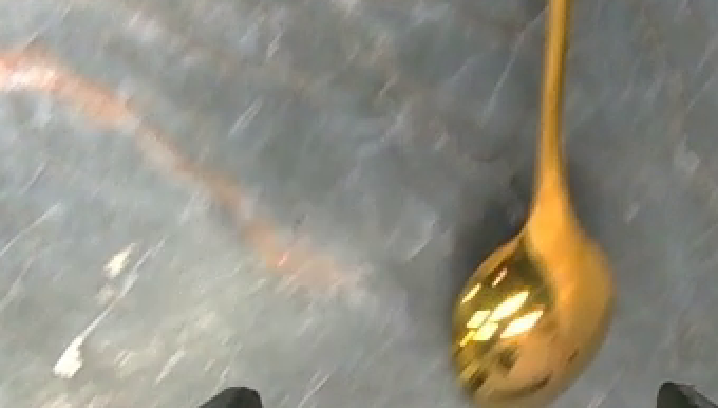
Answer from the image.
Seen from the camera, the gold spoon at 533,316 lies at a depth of 19 cm.
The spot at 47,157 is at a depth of 18 cm.
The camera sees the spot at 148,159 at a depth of 18 cm.
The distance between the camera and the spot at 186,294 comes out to 19 cm.
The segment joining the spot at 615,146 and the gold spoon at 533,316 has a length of 4 cm.
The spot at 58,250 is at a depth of 19 cm.
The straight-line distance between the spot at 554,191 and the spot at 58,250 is 10 cm.
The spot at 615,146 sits 19 cm from the camera.
